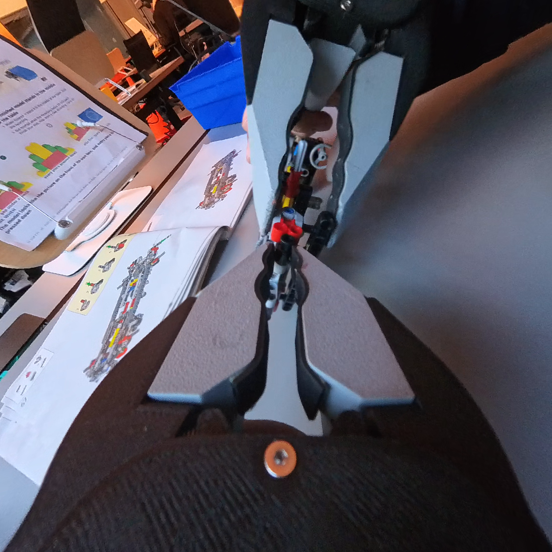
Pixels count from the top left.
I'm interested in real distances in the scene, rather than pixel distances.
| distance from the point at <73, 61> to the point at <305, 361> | 219 cm |
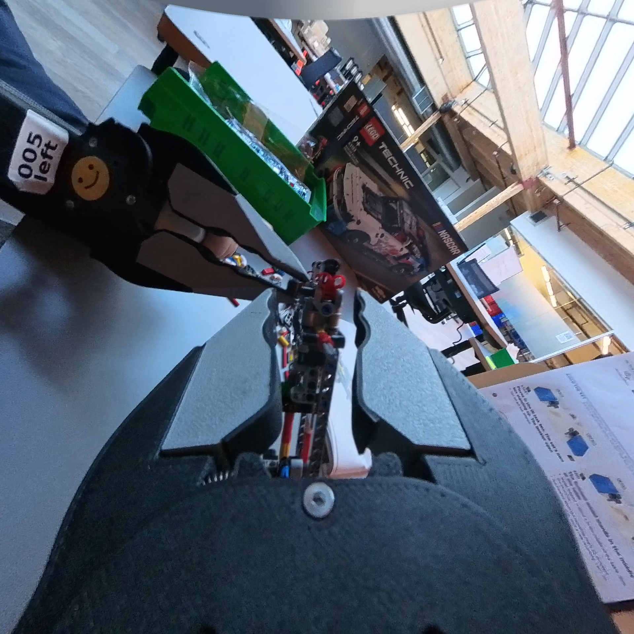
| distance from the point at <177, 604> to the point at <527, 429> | 56 cm |
